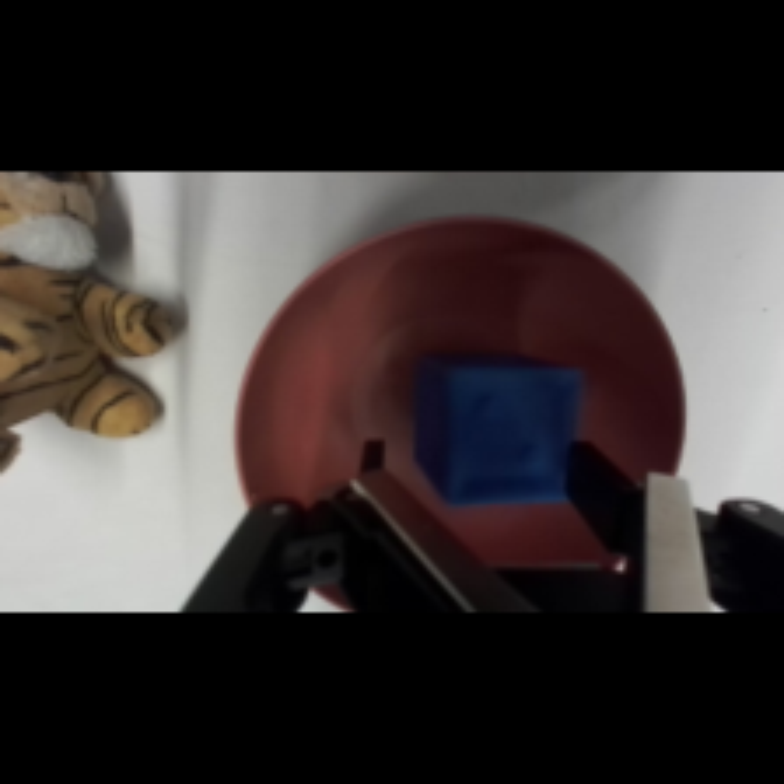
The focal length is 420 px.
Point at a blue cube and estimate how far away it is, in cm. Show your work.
Location: (488, 432)
Endpoints: (498, 362), (498, 502)
Apparent span = 502 − 362 = 140 px
Real span ≈ 5.3 cm
Distance from the camera = focal length × real span / apparent span = 420 × 5.3 / 140 = 15.9 cm
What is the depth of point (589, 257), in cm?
15.2
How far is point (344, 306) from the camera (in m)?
0.174
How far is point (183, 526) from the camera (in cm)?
23.5
